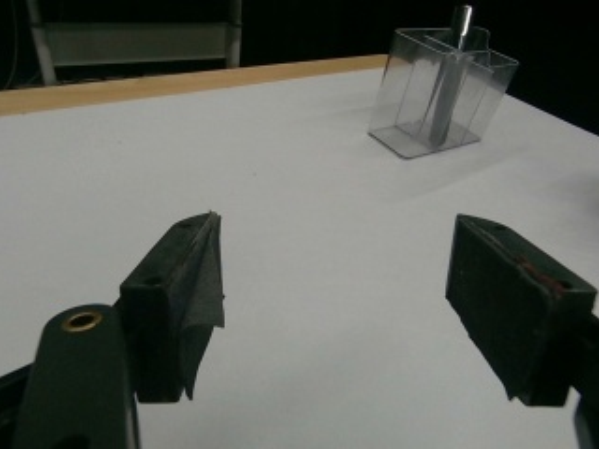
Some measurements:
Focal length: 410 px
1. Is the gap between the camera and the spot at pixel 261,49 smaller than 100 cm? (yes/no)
No
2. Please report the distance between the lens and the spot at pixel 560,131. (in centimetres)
51.5
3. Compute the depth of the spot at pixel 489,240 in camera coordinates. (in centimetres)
8.6
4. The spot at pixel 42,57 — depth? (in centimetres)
138.9
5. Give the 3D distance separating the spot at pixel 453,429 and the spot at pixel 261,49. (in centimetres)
188.6
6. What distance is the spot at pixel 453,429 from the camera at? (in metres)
0.193
